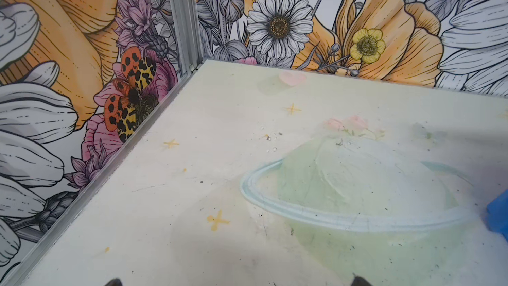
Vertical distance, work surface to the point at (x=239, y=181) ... 0 millimetres.
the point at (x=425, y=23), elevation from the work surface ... 82 millimetres.
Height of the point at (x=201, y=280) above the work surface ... 0 millimetres.
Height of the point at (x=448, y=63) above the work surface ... 25 millimetres.
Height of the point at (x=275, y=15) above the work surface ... 76 millimetres.
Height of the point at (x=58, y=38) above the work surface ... 126 millimetres.
